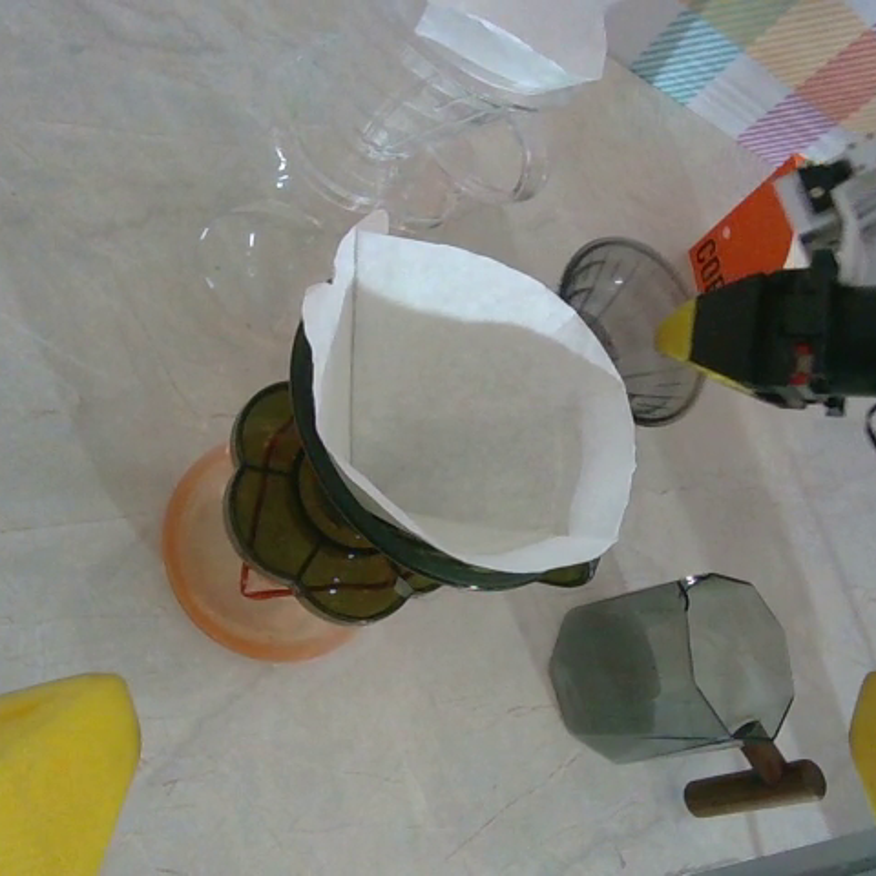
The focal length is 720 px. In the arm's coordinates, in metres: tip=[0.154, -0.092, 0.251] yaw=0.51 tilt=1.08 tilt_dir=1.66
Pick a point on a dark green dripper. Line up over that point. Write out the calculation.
Dark green dripper: pixel (307, 531)
Going straight down, the gripper lands at: (106, 780)
Offset right in the picture ≈ 0.029 m
Offset up in the picture ≈ 0.075 m
Picture right, in the arm's axes = (cos(yaw), sin(yaw)) = (cos(0.51), sin(0.51)) = (0.873, 0.488)
Picture up, in the arm's axes = (-sin(yaw), cos(yaw)) = (-0.488, 0.873)
Move = offset right · picture right + offset up · picture up = 0.029 · (0.873, 0.488) + 0.075 · (-0.488, 0.873) = (-0.011, 0.080) m
Target = tip + move = (0.154, -0.092) + (-0.011, 0.080) = (0.143, -0.012) m
Distance to move = √((-0.011)² + 0.080²) = 0.081 m
Lined up already (within 0.02 m)? 0.081 ≥ 0.02, so no
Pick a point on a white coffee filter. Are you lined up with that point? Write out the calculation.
White coffee filter: pixel (462, 411)
Going straight down, the gripper lands at: (106, 780)
Offset right in the picture ≈ 0.058 m
Offset up in the picture ≈ 0.108 m
Picture right, in the arm's axes = (cos(yaw), sin(yaw)) = (cos(0.51), sin(0.51)) = (0.873, 0.488)
Picture up, in the arm's axes = (-sin(yaw), cos(yaw)) = (-0.488, 0.873)
Move = offset right · picture right + offset up · picture up = 0.058 · (0.873, 0.488) + 0.108 · (-0.488, 0.873) = (-0.002, 0.123) m
Target = tip + move = (0.154, -0.092) + (-0.002, 0.123) = (0.152, 0.031) m
Distance to move = √((-0.002)² + 0.123²) = 0.123 m
Lined up (within 0.02 m)? 0.123 ≥ 0.02, so no
